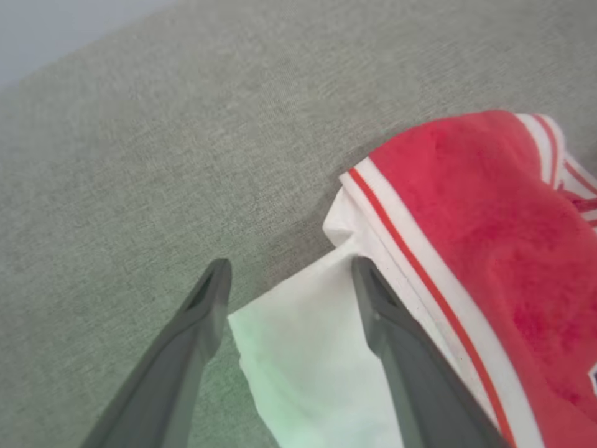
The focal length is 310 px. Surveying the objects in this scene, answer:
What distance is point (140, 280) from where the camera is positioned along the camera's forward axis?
0.151 metres

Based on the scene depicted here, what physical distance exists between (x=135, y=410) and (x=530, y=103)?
0.215m

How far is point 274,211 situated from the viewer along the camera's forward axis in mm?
154

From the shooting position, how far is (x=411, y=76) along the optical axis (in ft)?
0.545

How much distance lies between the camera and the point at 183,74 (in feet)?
0.564

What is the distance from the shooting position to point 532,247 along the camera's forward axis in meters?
0.117

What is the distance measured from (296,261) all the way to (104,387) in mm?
110

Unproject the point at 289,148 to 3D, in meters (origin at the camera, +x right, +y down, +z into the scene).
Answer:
(-0.005, -0.040, 0.160)

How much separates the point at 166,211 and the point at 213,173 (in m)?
0.031

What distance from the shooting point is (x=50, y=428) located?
141 mm

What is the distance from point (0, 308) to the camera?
15.2cm

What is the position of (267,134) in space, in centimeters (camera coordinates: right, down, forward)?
(-1.7, -4.8, 16.2)

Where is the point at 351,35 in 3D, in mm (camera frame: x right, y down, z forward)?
(31, -109, 173)

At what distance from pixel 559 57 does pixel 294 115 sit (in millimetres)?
159

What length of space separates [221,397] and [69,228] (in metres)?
0.116

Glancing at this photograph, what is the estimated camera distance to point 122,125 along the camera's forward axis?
0.547ft

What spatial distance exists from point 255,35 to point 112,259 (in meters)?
0.149

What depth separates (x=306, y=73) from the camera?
0.168 metres
